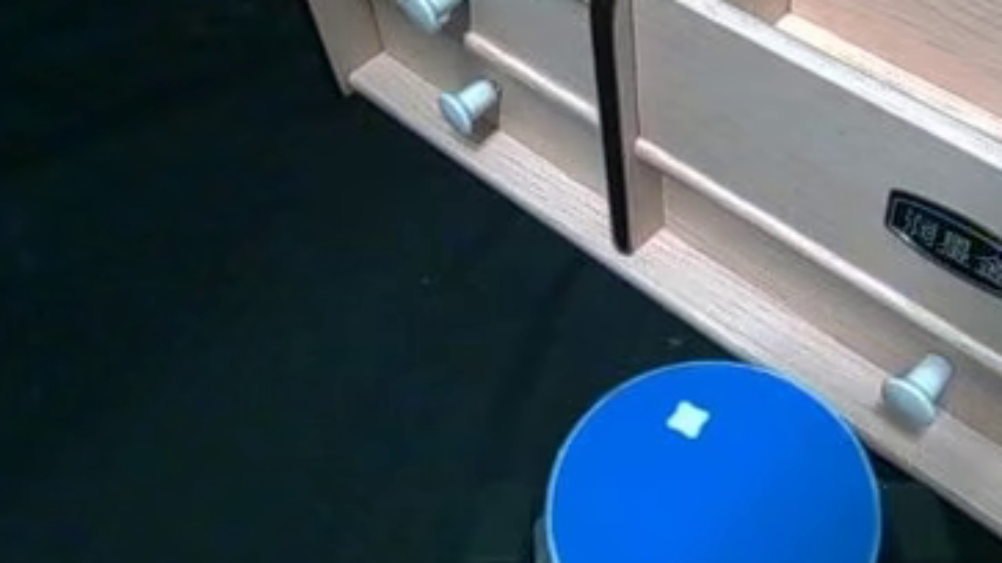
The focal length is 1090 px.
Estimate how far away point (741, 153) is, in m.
0.22
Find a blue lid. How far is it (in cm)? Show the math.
Location: (713, 517)
Opposite edges: (547, 520), (879, 520)
Span in the image = 879 - 547 = 332 px
Actual span ≈ 4.5 cm
Depth = focal length * actual span / span in the image = 1090 * 4.5 / 332 = 14.8 cm
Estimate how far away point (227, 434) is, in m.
0.25
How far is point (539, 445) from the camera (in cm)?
24.1
